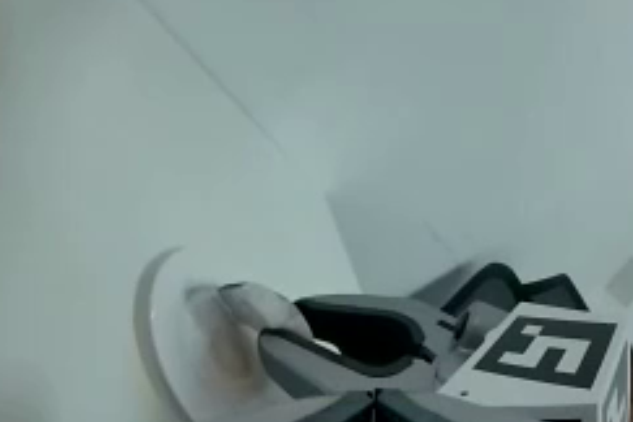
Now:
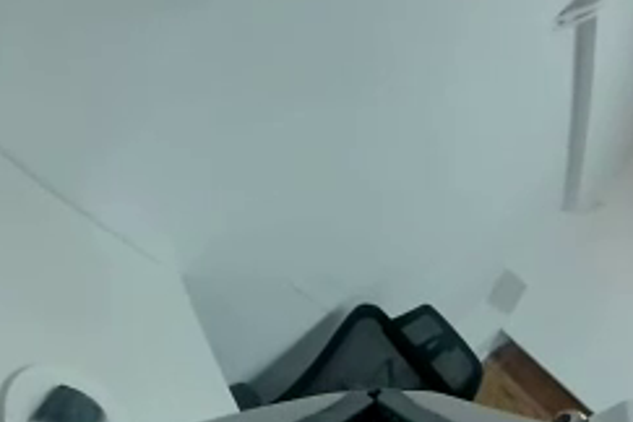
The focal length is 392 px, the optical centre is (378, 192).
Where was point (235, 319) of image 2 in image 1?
[374, 250]
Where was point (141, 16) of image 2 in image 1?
out of view
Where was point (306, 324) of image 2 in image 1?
[436, 271]
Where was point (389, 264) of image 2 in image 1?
[527, 225]
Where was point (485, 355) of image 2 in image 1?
hidden
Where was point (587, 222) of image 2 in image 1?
out of view
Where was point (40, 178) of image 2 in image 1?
[196, 58]
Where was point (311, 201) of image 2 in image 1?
[472, 137]
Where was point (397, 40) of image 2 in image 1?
out of view
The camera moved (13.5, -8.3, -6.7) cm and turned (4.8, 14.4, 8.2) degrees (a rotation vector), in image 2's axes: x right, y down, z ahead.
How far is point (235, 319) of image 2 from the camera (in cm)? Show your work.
In image 1: (374, 250)
Lens distortion: too large to triangulate
Estimated depth ≈ 97.0 cm
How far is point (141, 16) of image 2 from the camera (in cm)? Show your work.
In image 1: out of view, so can't triangulate
Estimated depth ≈ 50.5 cm
